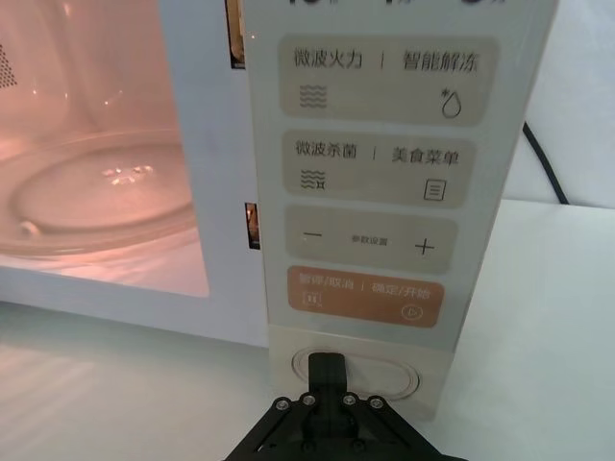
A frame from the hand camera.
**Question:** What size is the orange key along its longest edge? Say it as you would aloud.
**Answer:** Six centimetres

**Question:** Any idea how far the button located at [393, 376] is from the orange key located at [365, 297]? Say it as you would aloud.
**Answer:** Five centimetres

